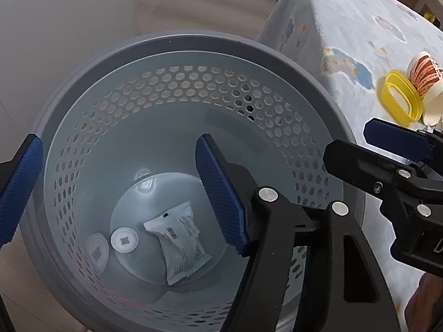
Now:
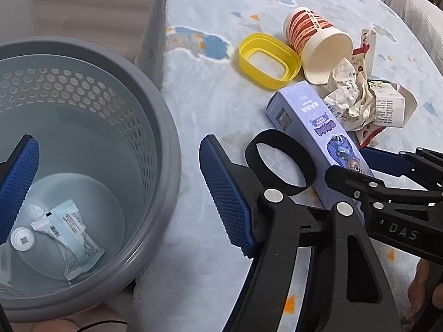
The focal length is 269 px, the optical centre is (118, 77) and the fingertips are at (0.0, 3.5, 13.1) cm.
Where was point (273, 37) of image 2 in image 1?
[403, 75]
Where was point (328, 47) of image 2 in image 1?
out of view
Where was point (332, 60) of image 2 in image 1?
out of view
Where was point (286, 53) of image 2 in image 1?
[411, 92]
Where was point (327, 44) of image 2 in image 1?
out of view
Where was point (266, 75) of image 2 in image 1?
[404, 112]
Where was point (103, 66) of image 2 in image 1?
[288, 79]
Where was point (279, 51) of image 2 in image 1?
[406, 89]
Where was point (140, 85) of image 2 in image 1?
[331, 105]
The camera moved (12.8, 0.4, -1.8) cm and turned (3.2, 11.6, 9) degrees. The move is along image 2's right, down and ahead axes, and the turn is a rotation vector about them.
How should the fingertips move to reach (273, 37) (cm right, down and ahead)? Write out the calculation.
Same point in image 1: (403, 75)
Lens distortion: too large to triangulate
Depth by eye ≈ 28.1 cm
Right of the camera ≈ 18.6 cm
Down from the camera ≈ -4.7 cm
Offset = (right, down, depth) - fingertips = (18.6, -4.7, 28.1) - (0.0, 3.5, 13.1) = (18.6, -8.2, 15.0) cm
Between the fingers? no
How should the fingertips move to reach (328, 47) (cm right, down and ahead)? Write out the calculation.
Same point in image 1: out of view, so can't triangulate
Depth by eye ≈ 21.8 cm
Right of the camera ≈ 22.2 cm
Down from the camera ≈ -3.1 cm
Offset = (right, down, depth) - fingertips = (22.2, -3.1, 21.8) - (0.0, 3.5, 13.1) = (22.2, -6.6, 8.7) cm
Between the fingers? no
